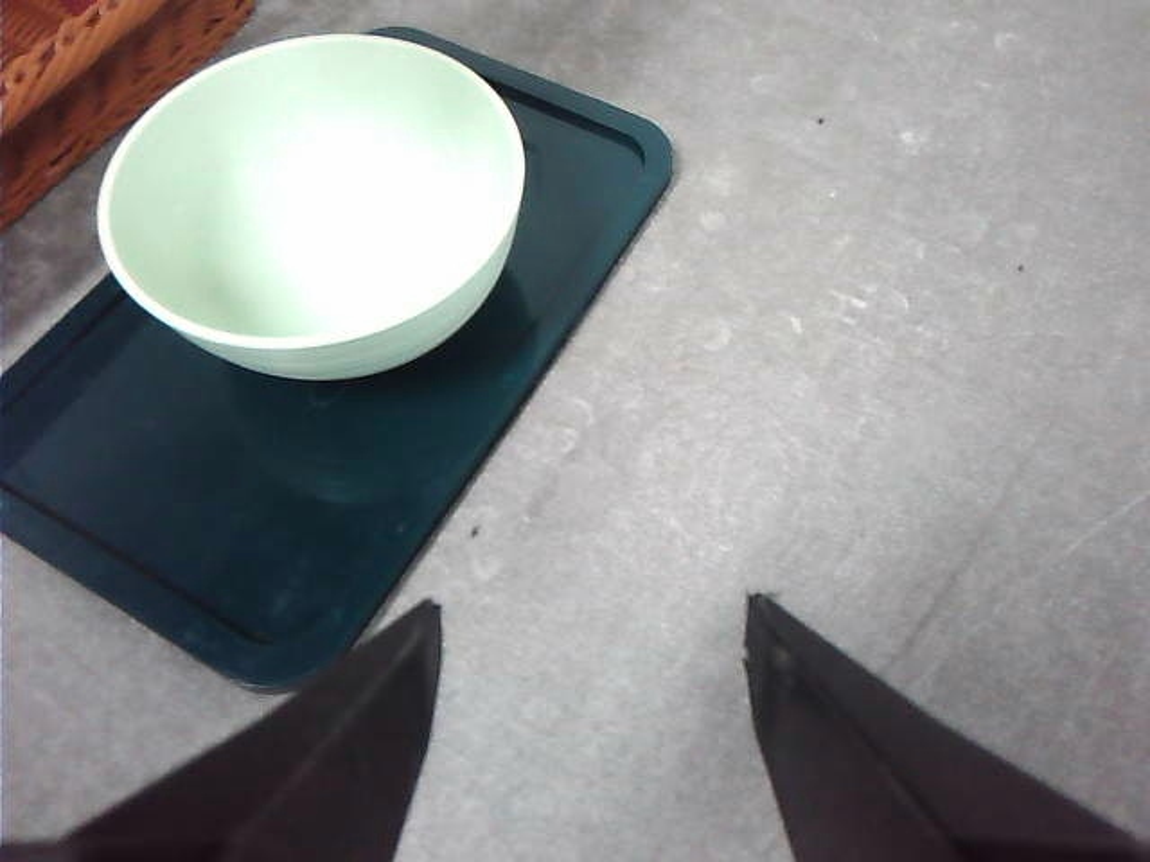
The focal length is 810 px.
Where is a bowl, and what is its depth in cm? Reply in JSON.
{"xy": [309, 207], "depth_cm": 31.5}
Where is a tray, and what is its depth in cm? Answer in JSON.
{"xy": [248, 510], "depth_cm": 26.9}
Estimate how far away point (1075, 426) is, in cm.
29.3
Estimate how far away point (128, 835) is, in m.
0.068
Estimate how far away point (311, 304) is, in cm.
30.5
